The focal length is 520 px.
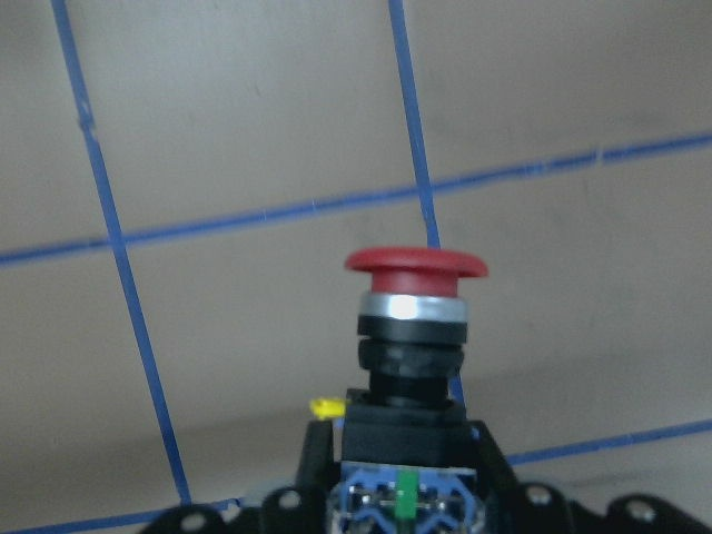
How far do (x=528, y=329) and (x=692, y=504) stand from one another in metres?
0.214

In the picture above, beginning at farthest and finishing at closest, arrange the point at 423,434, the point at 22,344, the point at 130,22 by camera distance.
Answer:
the point at 22,344 > the point at 130,22 > the point at 423,434

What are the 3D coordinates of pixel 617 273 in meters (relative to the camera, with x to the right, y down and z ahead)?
(0.202, 0.005, 0.403)

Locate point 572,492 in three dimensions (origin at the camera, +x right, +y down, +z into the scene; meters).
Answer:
(0.180, 0.190, 0.434)

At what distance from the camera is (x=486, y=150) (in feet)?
1.271

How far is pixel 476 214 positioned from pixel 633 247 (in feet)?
0.410

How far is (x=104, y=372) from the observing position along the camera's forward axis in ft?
1.370

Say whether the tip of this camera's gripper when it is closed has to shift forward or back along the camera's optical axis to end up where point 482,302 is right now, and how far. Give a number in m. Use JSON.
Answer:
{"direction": "forward", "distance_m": 0.247}

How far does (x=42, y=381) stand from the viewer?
1.374 ft

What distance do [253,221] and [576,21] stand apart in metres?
0.279

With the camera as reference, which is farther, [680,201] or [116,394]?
[116,394]

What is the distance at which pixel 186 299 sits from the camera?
0.407 metres

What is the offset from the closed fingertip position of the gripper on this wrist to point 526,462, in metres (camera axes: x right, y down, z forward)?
(0.128, 0.105, 0.270)

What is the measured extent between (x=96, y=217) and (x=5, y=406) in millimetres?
179

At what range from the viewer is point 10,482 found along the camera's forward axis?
43.4cm

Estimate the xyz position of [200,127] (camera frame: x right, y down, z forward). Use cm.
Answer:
(-11.7, -10.4, 38.5)

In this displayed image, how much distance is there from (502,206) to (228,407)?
270mm

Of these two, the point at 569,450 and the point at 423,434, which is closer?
the point at 423,434

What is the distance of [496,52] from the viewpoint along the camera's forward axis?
37.6 centimetres

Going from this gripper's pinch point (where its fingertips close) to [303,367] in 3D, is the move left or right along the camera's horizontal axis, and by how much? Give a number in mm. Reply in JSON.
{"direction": "left", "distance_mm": 56}

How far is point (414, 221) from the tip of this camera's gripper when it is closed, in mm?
256

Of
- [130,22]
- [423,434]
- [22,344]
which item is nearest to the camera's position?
[423,434]

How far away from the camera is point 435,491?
129 mm

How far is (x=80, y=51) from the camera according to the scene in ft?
1.235

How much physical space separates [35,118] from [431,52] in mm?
298

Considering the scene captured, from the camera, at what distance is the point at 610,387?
16.49 inches
